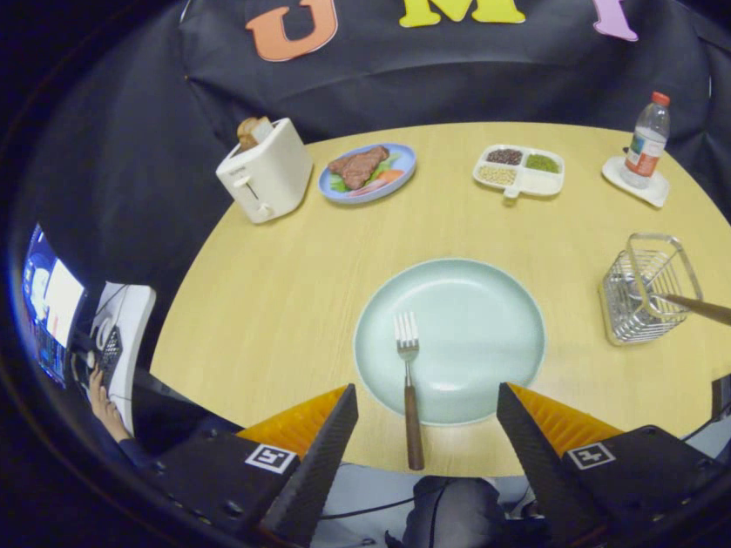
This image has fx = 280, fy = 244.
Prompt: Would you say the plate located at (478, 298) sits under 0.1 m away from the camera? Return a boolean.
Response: false

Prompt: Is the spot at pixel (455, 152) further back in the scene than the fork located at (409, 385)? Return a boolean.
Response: true

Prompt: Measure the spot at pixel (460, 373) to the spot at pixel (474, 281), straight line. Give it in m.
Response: Around 0.125 m, point to point.

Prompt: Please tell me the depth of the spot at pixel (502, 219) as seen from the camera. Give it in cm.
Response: Somewhere near 37.8 cm.

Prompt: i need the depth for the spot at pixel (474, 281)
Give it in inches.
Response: It's roughly 12.4 in from the lens.

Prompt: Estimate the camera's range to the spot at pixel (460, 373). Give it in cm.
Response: Maybe 26.3 cm.

